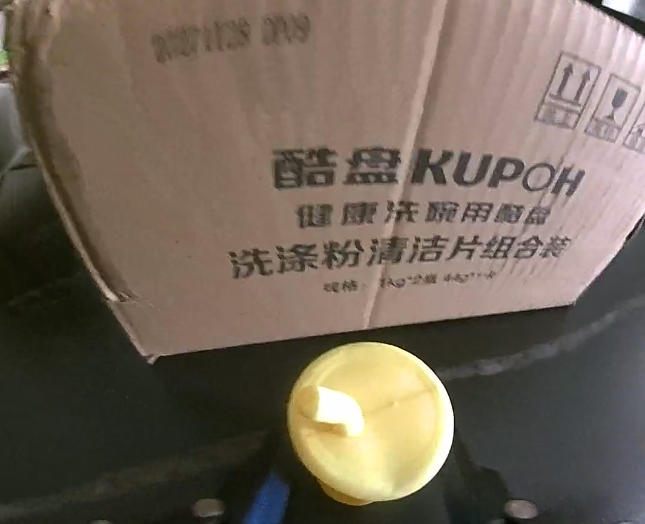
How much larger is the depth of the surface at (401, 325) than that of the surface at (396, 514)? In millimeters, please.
60mm
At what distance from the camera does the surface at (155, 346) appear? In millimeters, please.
145mm
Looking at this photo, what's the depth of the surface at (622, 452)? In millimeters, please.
118mm
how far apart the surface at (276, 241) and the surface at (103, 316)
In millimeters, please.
121mm
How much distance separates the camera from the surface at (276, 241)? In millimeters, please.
115mm
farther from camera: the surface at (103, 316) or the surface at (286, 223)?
The surface at (103, 316)
